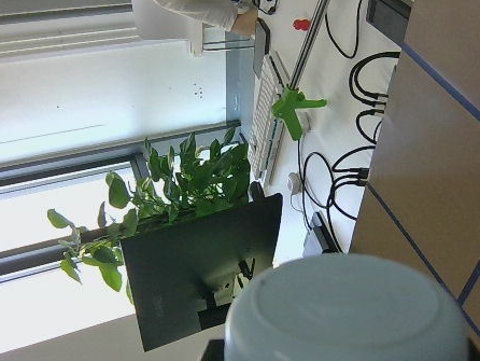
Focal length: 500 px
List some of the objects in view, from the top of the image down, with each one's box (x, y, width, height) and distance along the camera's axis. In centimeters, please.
1. red small object: [293, 19, 17, 12]; 100.6 cm
2. white keyboard: [249, 52, 38, 132]; 133.3 cm
3. black cable: [329, 176, 36, 45]; 95.6 cm
4. black computer monitor: [121, 194, 161, 157]; 102.4 cm
5. black power adapter: [302, 212, 36, 46]; 116.3 cm

